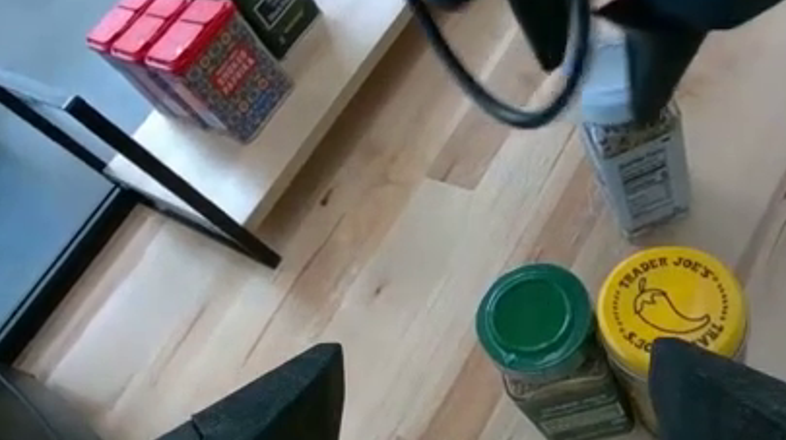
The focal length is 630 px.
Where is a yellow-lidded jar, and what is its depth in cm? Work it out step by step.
Location: (678, 301)
Opposite edges: (614, 367), (726, 265)
Size in the image = √((726 - 614)² + (367 - 265)²) = 151 px
Physical size ≈ 5.2 cm
Depth = focal length × physical size / size in the image = 630 × 5.2 / 151 = 21.7 cm
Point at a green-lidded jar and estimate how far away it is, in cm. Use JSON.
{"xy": [536, 322], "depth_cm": 23.3}
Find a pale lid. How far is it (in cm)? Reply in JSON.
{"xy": [604, 101], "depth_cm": 27.5}
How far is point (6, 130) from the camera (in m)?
2.766
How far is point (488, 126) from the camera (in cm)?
44.5
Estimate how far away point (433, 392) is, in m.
0.358
